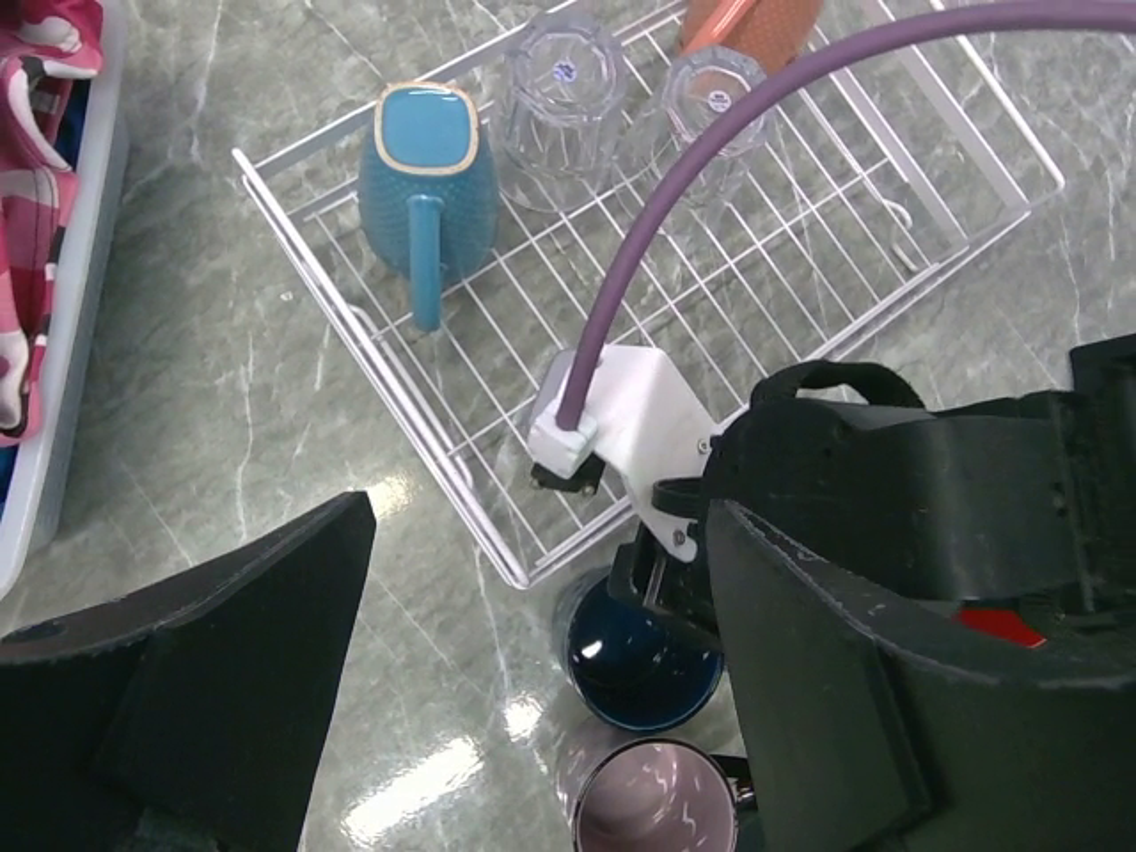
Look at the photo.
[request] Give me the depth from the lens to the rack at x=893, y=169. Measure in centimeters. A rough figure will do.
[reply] Approx. 56cm
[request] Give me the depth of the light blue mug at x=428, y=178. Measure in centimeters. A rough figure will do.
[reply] Approx. 33cm
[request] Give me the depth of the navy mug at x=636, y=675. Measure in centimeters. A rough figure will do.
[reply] Approx. 43cm
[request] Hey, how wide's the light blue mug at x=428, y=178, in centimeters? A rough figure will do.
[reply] Approx. 8cm
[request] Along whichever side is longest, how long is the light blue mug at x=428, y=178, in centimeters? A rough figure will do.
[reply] Approx. 13cm
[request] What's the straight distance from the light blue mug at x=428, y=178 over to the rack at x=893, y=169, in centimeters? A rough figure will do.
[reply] Approx. 41cm
